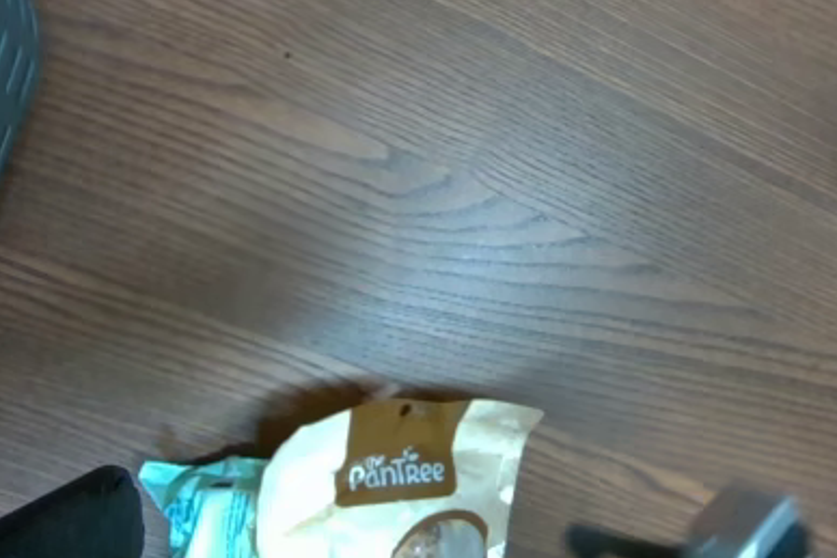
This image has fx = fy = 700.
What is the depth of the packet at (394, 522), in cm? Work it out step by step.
Physical size ≈ 14.0 cm
Endpoints: (257, 522), (508, 522)
Size in pixels = 508 − 257 = 251 px
Depth = focal length × physical size ÷ size in pixels = 700 × 14.0 ÷ 251 = 39.0 cm
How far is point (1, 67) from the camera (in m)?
0.288
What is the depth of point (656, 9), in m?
0.443
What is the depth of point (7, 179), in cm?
34.3
